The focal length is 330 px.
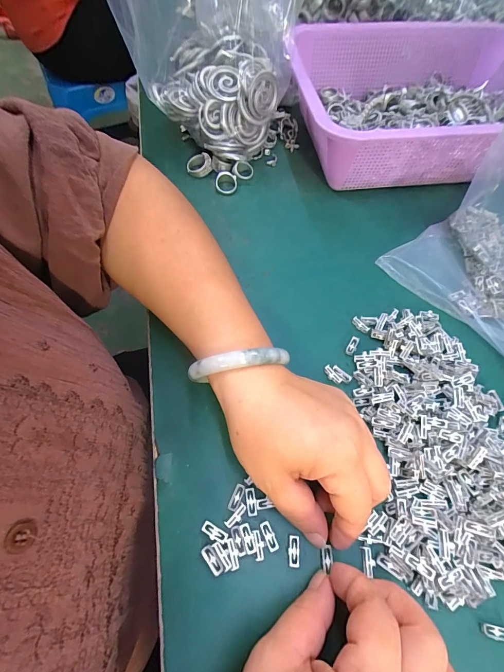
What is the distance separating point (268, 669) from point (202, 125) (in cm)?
41.9

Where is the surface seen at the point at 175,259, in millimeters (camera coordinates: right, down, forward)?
(-52, -53, 229)

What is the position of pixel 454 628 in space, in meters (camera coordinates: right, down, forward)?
(0.116, 0.167, 0.191)

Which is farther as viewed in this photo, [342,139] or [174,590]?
[342,139]

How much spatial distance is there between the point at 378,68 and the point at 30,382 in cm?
56.7

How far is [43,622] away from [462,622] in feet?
0.735

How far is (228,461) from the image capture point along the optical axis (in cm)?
22.9

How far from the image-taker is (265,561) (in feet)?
0.663

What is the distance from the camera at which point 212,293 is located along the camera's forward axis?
0.221 m

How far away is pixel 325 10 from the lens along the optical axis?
1.408ft

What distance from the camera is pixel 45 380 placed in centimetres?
18.4

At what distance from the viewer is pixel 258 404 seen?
18.7 centimetres

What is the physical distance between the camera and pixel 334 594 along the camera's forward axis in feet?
0.604

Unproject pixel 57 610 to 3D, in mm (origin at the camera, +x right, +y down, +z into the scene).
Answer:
(-93, 132, 160)

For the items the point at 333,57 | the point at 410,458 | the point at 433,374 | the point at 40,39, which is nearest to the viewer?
the point at 410,458

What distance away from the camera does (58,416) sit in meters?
0.184

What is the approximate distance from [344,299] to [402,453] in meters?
0.135

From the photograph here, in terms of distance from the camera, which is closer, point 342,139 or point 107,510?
point 107,510

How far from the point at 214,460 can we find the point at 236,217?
0.787 feet

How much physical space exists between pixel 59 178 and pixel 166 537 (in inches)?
9.10

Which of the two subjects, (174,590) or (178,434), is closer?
(174,590)

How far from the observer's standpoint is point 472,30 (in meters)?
0.420

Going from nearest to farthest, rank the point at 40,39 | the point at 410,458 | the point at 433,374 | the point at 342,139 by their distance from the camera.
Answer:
the point at 410,458 → the point at 433,374 → the point at 342,139 → the point at 40,39
